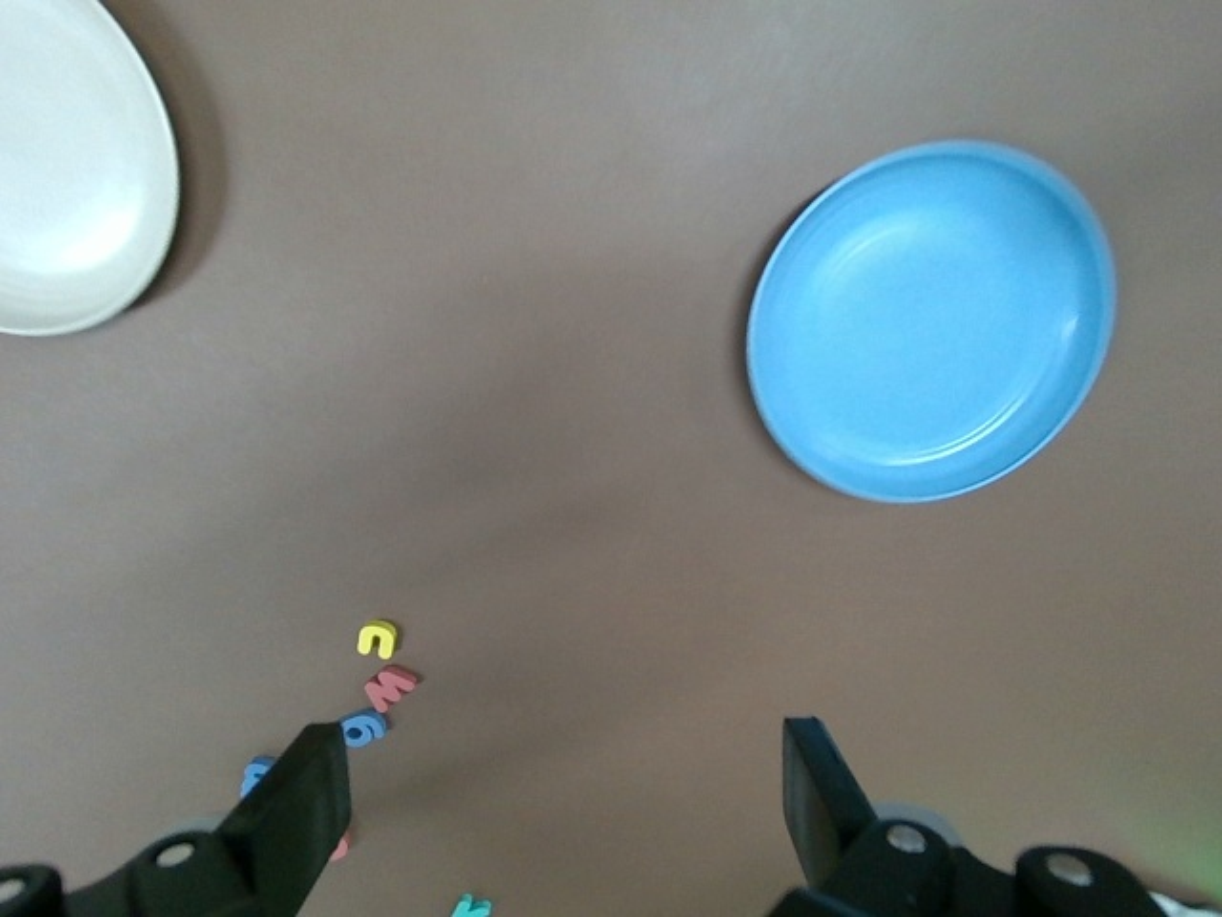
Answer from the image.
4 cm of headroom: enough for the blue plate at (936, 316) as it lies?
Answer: yep
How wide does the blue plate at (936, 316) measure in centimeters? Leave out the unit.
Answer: 20.4
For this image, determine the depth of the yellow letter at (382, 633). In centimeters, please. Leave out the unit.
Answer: 49.8
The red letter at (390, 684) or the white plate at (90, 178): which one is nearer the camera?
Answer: white plate
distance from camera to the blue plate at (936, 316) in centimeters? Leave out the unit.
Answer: 42.4
